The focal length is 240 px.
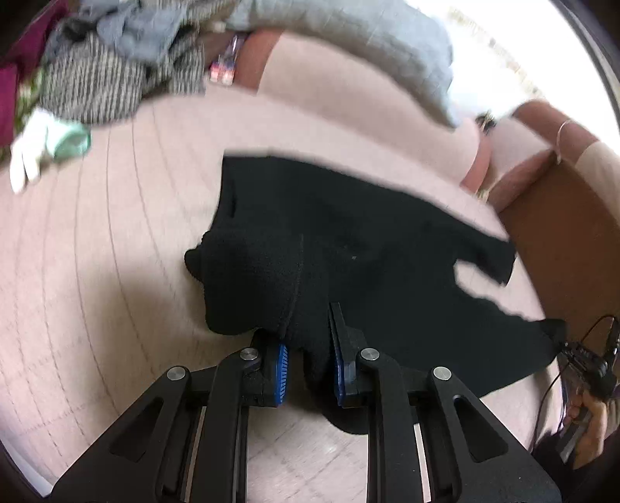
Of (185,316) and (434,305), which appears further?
(434,305)

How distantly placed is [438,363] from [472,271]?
203 millimetres

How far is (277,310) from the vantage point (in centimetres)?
8.7

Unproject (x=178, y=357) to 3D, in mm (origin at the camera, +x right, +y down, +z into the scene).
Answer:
(-74, 60, 112)

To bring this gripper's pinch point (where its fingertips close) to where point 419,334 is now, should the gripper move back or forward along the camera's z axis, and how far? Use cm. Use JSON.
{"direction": "forward", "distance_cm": 4.5}

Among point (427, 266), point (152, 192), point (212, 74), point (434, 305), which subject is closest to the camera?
point (152, 192)

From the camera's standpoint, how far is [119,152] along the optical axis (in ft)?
0.62

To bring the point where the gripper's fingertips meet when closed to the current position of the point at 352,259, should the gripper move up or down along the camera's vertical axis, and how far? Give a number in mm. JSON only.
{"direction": "up", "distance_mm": 30}

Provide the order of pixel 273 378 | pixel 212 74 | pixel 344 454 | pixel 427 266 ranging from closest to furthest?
pixel 273 378 → pixel 344 454 → pixel 427 266 → pixel 212 74

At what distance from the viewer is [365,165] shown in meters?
0.37

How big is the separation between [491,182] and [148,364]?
88.3 cm

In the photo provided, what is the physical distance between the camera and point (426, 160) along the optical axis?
55.4cm

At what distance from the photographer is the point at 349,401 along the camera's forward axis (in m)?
0.06

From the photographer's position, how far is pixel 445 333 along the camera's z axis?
0.608 ft

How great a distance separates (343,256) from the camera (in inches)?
7.51

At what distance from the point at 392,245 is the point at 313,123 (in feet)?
1.05

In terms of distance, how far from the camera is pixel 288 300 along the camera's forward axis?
8.8cm

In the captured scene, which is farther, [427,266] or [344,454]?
[427,266]

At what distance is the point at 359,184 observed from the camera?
0.925ft

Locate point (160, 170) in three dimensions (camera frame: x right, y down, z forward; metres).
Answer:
(-0.149, -0.084, 0.198)

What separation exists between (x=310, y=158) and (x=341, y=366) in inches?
11.82

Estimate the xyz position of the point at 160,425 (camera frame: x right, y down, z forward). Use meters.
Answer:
(-0.039, 0.045, 0.041)

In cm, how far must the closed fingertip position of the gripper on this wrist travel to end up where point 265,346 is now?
4.9

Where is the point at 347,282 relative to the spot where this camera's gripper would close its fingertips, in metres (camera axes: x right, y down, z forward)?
(0.030, -0.013, 0.048)

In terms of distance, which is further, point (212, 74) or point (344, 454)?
point (212, 74)

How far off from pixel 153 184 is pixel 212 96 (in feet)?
0.98

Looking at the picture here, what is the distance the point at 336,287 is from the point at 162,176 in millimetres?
193
